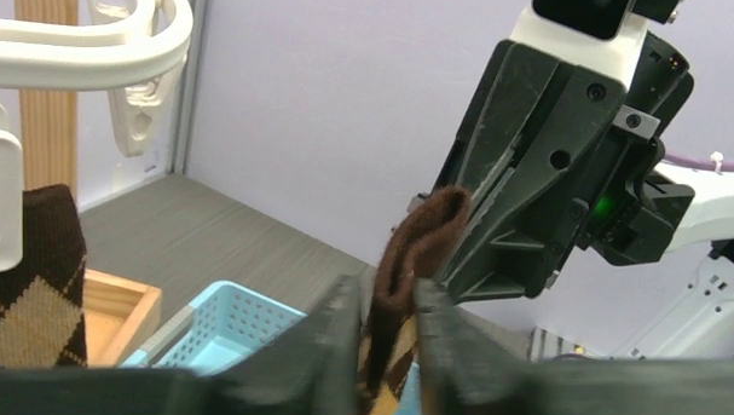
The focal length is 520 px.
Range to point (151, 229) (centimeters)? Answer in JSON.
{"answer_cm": 83.0}

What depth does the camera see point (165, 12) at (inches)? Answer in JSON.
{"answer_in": 7.7}

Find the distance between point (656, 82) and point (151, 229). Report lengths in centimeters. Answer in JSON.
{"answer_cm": 74.8}

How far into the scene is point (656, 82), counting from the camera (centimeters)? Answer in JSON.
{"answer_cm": 27.5}

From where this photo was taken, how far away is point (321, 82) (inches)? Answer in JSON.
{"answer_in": 34.0}

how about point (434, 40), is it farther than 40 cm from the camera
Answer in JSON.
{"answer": true}

